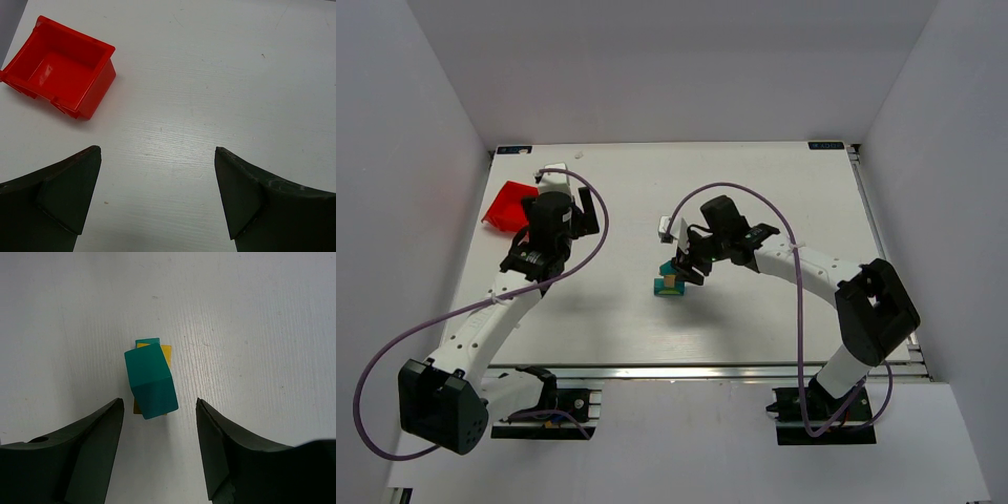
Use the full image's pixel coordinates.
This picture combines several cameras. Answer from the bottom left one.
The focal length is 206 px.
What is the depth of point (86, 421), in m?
0.10
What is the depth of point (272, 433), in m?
0.25
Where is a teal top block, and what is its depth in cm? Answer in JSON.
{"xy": [151, 386], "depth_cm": 12.2}
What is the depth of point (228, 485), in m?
0.07
